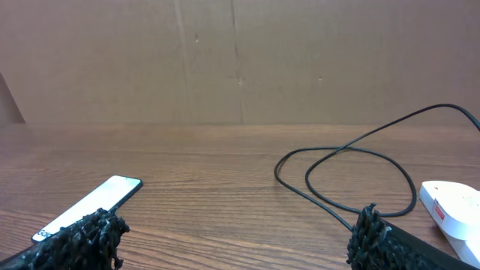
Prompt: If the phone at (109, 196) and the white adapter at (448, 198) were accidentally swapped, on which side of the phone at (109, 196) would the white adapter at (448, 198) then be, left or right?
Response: Left.

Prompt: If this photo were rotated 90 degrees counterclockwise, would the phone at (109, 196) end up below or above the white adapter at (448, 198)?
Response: Below.

